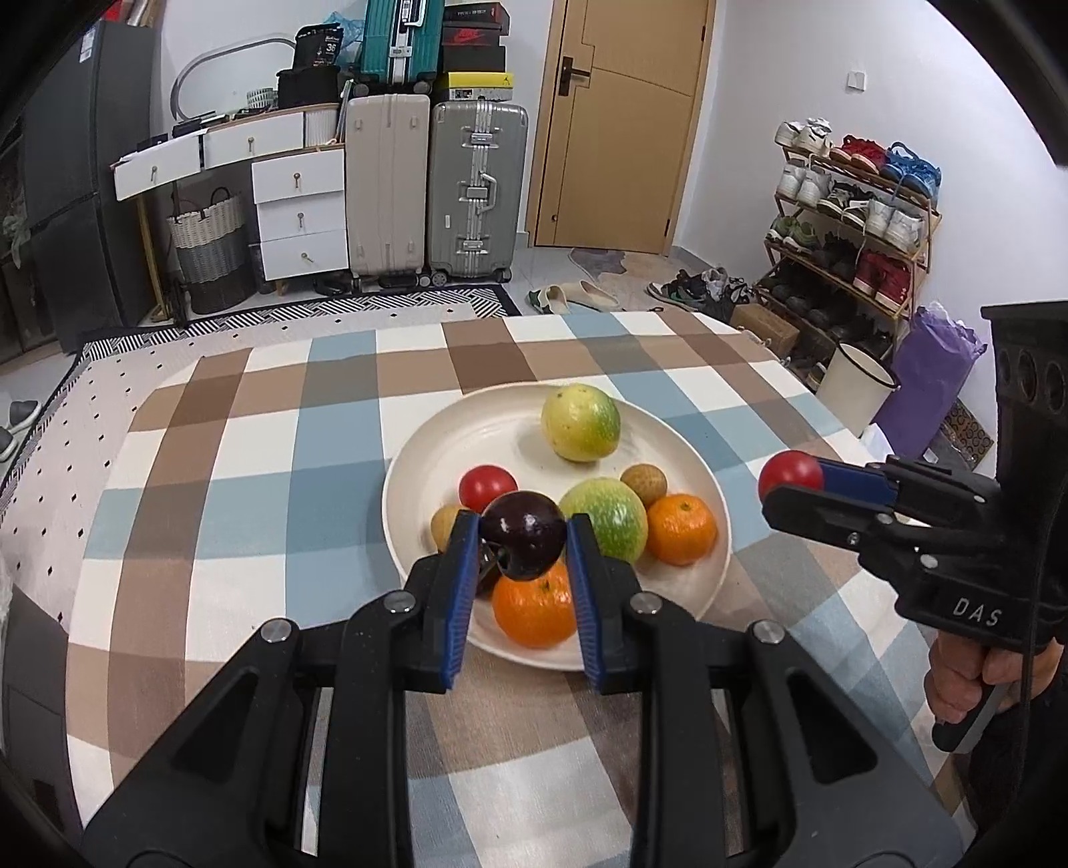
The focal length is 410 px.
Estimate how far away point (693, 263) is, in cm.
252.0
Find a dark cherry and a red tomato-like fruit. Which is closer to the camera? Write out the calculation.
Dark cherry: pixel (524, 529), depth: about 11.6 cm
Red tomato-like fruit: pixel (484, 483), depth: about 22.0 cm
Depths: 11.6 < 22.0
Closer: dark cherry
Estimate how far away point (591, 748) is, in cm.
14.2
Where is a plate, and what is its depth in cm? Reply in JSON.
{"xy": [494, 426], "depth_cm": 28.9}
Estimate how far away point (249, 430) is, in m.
0.270
